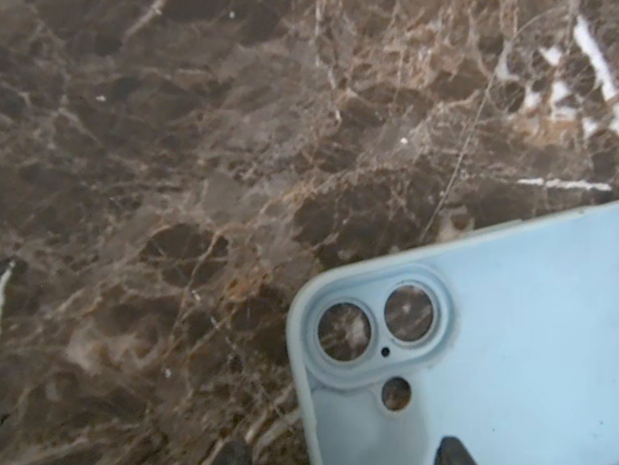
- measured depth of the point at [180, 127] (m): 0.110
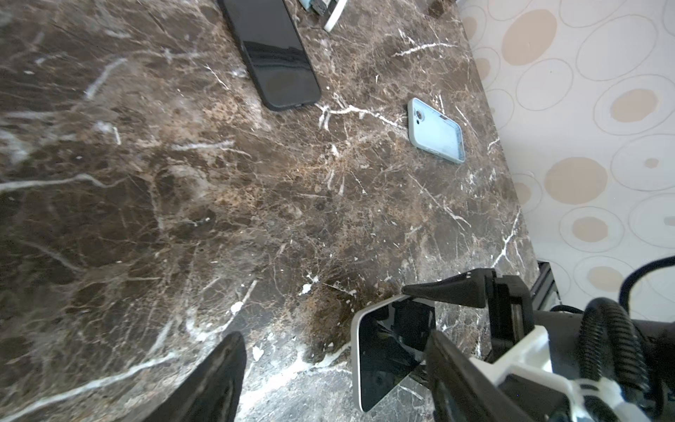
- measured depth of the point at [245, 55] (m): 0.231
